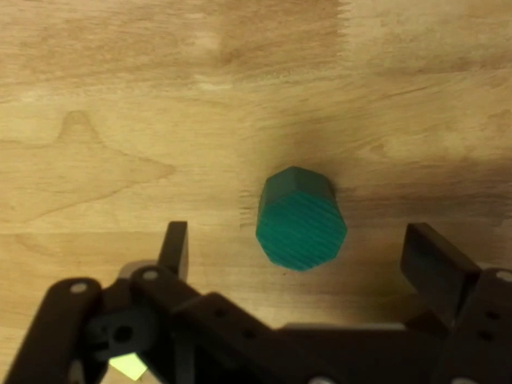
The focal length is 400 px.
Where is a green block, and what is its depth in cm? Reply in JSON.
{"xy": [301, 230], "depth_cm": 17.6}
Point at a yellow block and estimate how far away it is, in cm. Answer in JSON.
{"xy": [128, 366], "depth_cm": 23.0}
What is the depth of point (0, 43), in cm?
20.6
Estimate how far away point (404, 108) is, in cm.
18.9
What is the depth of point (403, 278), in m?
0.218
